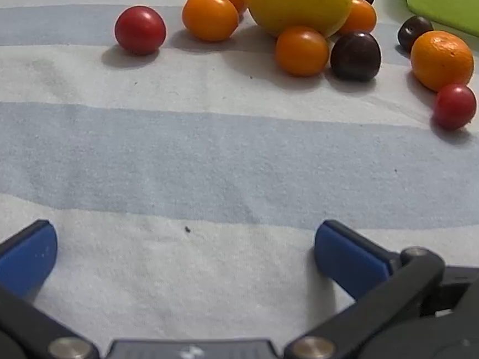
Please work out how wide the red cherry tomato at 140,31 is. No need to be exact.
roughly 3 cm

